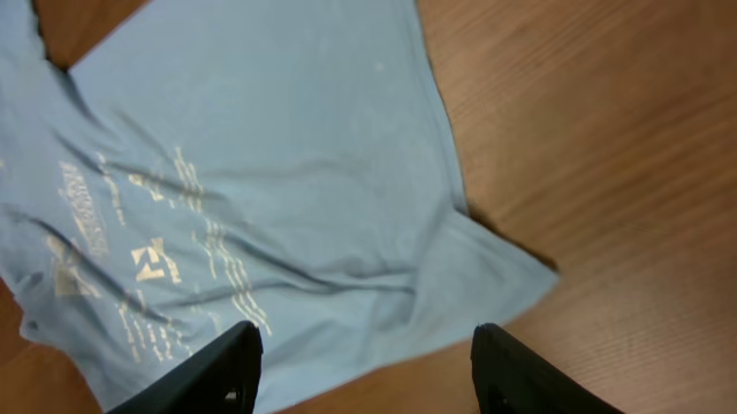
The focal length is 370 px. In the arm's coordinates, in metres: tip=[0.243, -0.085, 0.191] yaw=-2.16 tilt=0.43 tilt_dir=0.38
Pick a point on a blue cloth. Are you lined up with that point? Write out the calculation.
Blue cloth: at (232, 185)
Going straight down, the gripper lands at: (461, 205)
Offset right in the picture ≈ -0.215 m
Offset up in the picture ≈ 0.002 m
Picture right, in the arm's axes = (cos(yaw), sin(yaw)) = (cos(-2.16), sin(-2.16)) = (-0.556, -0.831)
Picture up, in the arm's axes = (-sin(yaw), cos(yaw)) = (0.831, -0.556)
Move = offset right · picture right + offset up · picture up = -0.215 · (-0.556, -0.831) + 0.002 · (0.831, -0.556) = (0.121, 0.178) m
Goal = tip + move = (0.243, -0.085) + (0.121, 0.178) = (0.364, 0.093) m
Distance to move = √(0.121² + 0.178²) = 0.215 m
Lined up (within 0.02 m)? 0.215 ≥ 0.02, so no
